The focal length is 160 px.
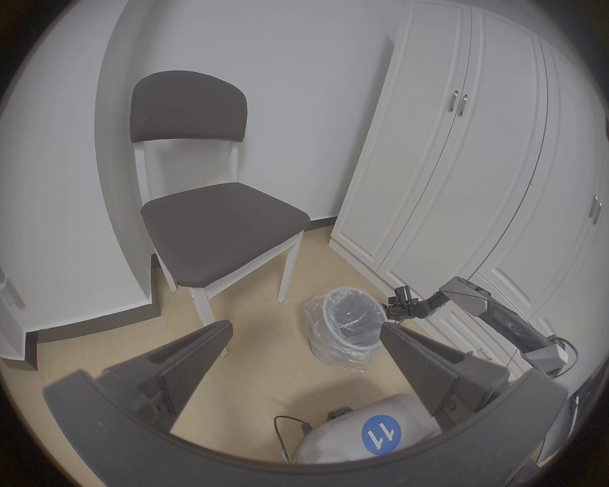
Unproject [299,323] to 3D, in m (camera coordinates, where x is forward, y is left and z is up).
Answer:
(0.660, 0.022, -0.342)

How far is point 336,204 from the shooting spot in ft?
4.47

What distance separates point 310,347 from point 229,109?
0.90m

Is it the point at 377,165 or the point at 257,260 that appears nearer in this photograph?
the point at 257,260

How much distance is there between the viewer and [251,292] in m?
0.73

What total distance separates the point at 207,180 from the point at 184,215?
0.37 meters

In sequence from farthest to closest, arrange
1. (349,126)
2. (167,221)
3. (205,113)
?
(349,126) > (205,113) > (167,221)

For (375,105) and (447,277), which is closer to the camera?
(447,277)

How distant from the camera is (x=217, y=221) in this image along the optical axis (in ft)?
1.15

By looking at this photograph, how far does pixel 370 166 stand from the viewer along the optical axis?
807 millimetres

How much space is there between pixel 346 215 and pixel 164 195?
0.97 metres

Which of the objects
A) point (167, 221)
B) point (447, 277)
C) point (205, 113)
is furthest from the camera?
point (447, 277)

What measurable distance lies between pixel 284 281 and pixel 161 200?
507mm

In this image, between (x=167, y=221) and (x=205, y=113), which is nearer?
(x=167, y=221)

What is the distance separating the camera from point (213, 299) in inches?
25.20

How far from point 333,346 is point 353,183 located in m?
0.85

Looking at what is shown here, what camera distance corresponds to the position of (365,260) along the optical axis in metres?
0.97

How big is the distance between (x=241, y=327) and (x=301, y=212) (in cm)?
49.6

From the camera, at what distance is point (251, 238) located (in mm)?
332

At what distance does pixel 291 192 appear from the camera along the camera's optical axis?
978mm

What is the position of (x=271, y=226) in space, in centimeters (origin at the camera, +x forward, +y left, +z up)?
(38.8, 8.1, 4.1)

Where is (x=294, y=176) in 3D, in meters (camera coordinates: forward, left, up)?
(0.914, 0.061, 0.396)

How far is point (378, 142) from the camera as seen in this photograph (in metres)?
0.73
